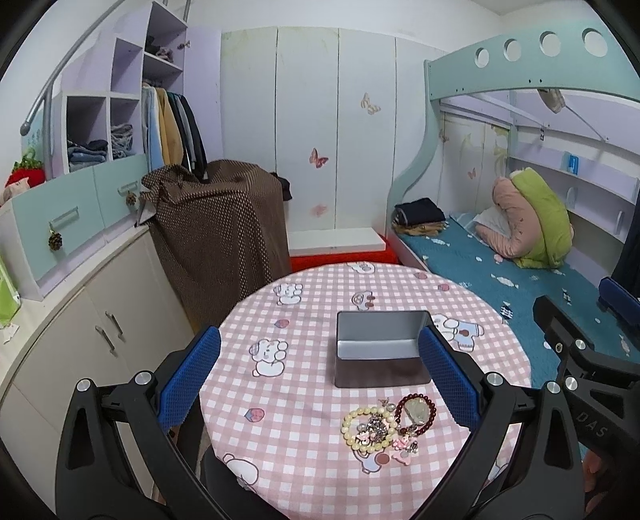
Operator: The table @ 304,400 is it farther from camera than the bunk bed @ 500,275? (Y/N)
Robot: N
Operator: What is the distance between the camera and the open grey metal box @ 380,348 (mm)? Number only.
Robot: 373
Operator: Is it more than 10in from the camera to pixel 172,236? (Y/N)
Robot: Y
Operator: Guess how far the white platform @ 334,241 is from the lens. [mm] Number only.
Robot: 1535
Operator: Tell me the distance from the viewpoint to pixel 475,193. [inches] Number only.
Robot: 65.9
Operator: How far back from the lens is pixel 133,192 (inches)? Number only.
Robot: 30.3
